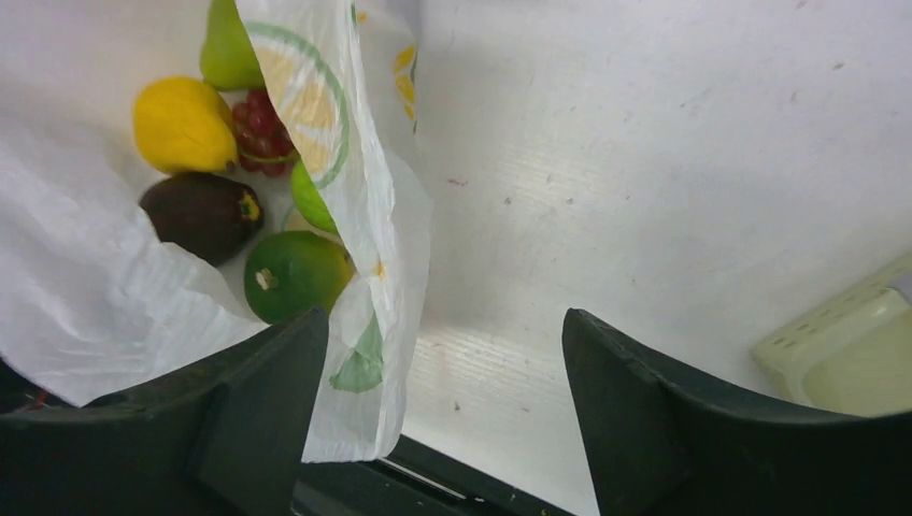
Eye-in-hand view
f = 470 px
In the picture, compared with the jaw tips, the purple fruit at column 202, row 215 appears higher.
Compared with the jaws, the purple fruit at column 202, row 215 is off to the left.
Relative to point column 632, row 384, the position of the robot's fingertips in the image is higher.
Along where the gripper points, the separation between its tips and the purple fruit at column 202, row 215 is 15.4 cm.
